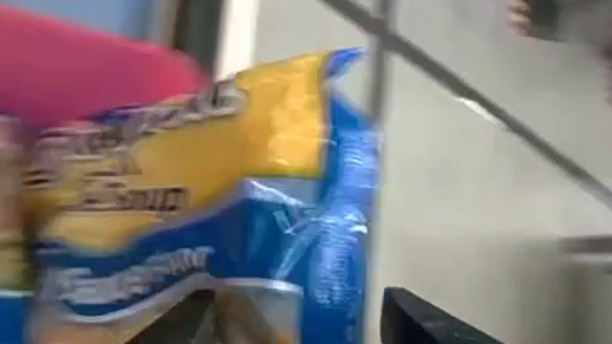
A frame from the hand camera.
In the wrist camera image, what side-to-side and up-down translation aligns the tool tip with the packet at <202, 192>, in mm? 23 left, 21 up
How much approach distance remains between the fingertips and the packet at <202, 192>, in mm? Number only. 16
